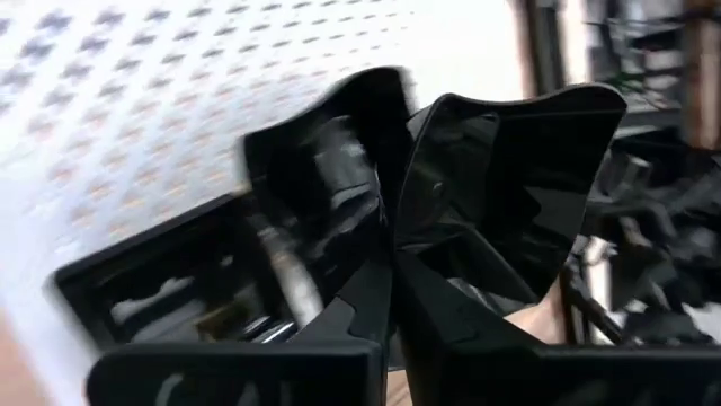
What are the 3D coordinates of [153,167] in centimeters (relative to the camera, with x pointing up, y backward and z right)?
(1.7, -15.6, -9.0)

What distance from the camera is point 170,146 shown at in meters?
0.16

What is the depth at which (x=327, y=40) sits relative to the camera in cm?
20.1

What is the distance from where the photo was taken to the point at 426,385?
0.240 feet

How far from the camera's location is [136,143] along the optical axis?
0.15 meters

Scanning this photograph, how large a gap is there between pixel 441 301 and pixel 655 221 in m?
0.53

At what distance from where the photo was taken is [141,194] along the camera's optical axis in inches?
6.05

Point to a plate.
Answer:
(321, 179)

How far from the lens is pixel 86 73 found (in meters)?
0.14

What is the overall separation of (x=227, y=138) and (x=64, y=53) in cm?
6.4

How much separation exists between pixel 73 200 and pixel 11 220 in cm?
1.9

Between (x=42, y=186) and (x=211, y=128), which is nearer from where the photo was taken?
(x=42, y=186)

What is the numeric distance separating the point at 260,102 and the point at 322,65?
0.04m

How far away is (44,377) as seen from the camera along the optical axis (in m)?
0.14

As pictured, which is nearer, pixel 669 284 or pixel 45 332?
pixel 45 332

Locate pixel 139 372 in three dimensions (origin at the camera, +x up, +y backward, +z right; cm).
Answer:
(-1.6, -3.4, -2.1)

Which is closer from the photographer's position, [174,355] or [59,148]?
[174,355]

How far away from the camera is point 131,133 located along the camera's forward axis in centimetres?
15.0
